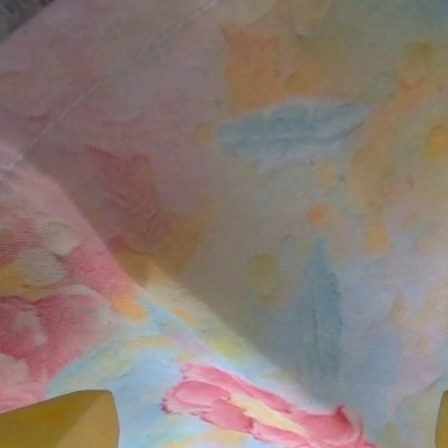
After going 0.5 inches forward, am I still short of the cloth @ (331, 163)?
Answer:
yes
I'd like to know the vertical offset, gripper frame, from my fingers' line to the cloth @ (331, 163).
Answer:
1.4 inches up
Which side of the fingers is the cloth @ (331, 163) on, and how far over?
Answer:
0.4 inches to the right
